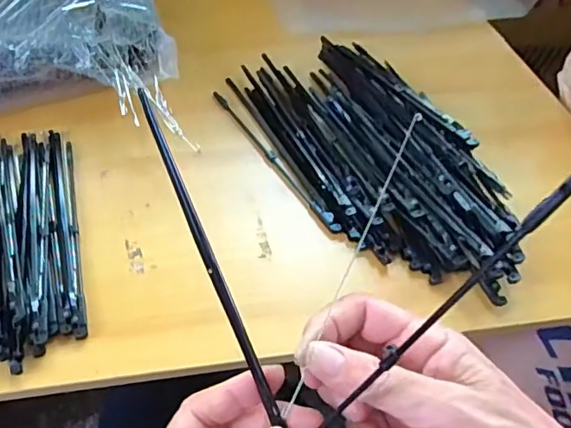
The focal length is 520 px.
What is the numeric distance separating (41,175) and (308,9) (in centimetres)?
33.7

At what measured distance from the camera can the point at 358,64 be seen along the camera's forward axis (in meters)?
0.491

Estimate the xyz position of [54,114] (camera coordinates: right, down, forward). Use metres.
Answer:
(-0.200, -0.087, 0.420)

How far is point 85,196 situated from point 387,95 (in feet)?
0.857

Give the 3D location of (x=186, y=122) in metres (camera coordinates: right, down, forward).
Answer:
(-0.086, -0.078, 0.434)

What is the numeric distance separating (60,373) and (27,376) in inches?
0.76

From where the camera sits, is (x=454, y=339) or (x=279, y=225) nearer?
(x=454, y=339)

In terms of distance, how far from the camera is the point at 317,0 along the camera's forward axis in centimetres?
57.3

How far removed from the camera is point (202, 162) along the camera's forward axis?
1.341ft

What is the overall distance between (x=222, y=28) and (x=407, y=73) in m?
0.185

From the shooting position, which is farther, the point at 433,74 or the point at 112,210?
the point at 433,74

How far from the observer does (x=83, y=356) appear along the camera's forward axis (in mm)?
299

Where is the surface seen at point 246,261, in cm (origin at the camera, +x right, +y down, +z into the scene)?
(-2.9, 3.3, 36.1)

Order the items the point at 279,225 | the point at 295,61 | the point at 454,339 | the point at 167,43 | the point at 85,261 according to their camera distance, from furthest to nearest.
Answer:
the point at 295,61 > the point at 167,43 > the point at 279,225 > the point at 85,261 > the point at 454,339

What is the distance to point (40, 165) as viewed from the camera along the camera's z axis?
38.0 centimetres

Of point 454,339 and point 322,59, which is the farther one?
point 322,59

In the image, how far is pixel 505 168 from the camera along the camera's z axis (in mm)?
479

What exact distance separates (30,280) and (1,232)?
0.048 metres

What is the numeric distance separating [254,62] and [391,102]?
0.431 feet

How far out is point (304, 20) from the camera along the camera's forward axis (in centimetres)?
54.6

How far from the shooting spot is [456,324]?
36.8 centimetres

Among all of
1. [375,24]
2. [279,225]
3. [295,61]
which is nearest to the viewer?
[279,225]

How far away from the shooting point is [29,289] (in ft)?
1.006
